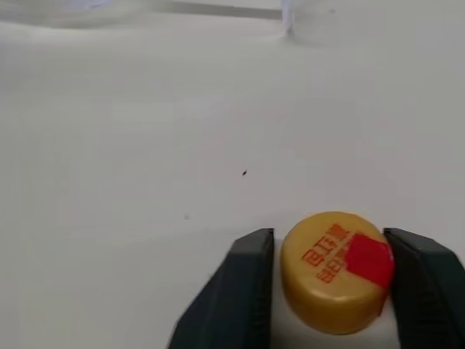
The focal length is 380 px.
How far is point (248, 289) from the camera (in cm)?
7.0
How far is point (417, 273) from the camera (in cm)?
8.0
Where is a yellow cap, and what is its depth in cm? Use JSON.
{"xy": [338, 301], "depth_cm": 8.4}
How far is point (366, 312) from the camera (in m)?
0.09
